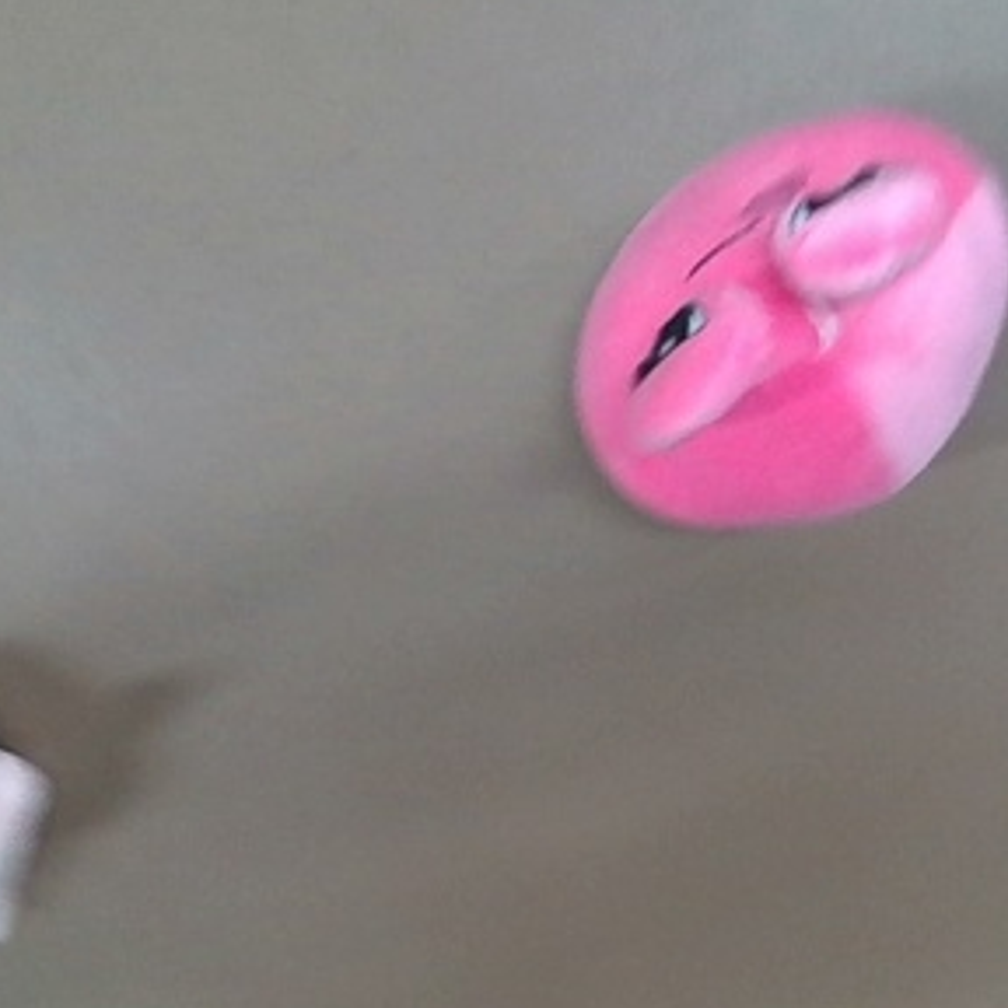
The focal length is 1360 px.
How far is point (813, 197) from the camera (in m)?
0.462
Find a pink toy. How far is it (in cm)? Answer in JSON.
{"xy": [792, 327], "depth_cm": 47.2}
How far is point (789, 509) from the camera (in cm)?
55.0
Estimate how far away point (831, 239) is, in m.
0.442
